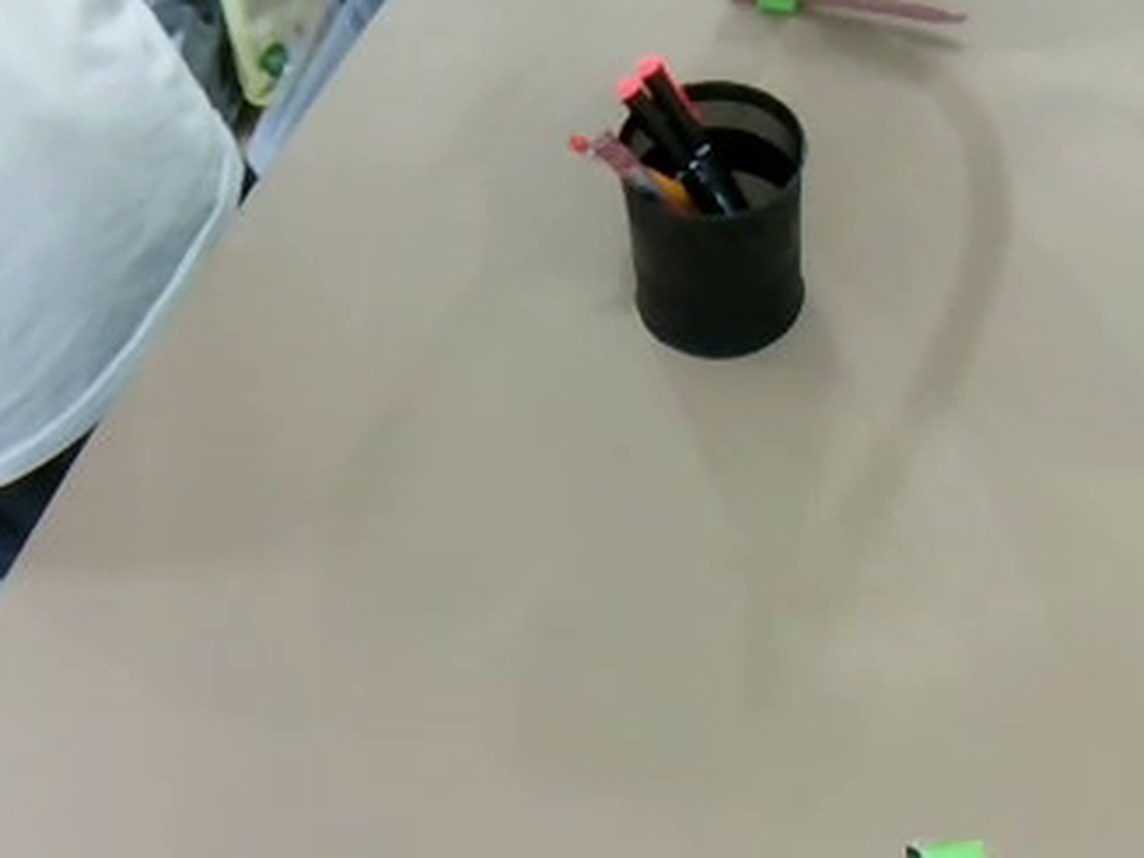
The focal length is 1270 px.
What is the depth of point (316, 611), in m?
0.564
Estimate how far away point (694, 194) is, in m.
0.553
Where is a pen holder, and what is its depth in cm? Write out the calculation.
Pixel: (718, 274)
Endpoints: (631, 218), (799, 218)
Span in pixels = 799 - 631 = 168 px
Real span ≈ 7.3 cm
Depth = focal length · real span / span in pixels = 1270 · 7.3 / 168 = 55.2 cm
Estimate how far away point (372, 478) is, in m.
0.592
